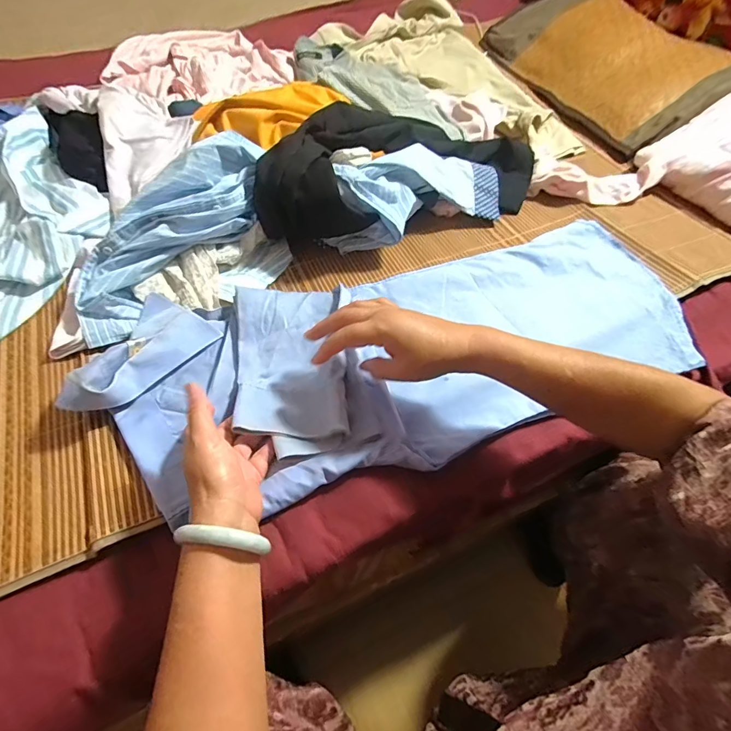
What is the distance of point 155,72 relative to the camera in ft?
3.05

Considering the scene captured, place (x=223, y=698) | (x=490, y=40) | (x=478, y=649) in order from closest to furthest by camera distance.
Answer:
(x=223, y=698), (x=478, y=649), (x=490, y=40)

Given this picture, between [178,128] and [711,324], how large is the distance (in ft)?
2.74

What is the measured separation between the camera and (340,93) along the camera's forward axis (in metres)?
0.71

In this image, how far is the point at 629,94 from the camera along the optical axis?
84.4 cm

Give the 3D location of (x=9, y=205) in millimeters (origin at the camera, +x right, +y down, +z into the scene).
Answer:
(-542, -243, 636)

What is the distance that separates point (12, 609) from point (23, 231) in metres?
0.49

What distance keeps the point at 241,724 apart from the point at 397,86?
3.042ft

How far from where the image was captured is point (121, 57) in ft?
3.04

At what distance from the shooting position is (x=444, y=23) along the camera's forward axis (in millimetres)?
1084

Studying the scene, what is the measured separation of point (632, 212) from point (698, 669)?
715 mm

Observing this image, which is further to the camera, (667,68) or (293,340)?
(667,68)

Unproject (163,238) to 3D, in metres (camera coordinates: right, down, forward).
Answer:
(-0.259, -0.163, 0.536)

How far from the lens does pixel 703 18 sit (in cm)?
93.0

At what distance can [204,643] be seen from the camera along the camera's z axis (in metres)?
0.28

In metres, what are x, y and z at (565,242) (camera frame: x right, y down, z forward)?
(0.316, -0.194, 0.662)

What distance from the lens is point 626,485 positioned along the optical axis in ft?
1.45

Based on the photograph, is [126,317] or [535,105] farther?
[535,105]

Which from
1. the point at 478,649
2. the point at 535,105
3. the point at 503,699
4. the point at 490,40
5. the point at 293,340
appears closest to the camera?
the point at 503,699

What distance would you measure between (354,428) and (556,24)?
1146 millimetres

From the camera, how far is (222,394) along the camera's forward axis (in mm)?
475

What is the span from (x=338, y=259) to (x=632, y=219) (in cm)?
49.8

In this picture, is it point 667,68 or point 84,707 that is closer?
point 84,707
